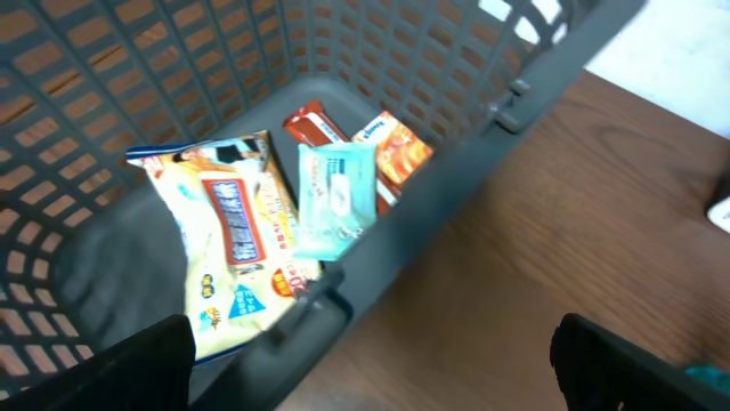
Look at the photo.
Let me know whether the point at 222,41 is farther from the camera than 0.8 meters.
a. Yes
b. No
b
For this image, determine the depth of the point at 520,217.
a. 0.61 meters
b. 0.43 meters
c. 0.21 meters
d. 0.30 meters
b
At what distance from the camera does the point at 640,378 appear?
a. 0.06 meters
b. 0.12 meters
a
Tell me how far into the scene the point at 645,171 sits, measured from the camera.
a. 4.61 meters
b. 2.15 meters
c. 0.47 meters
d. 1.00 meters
c
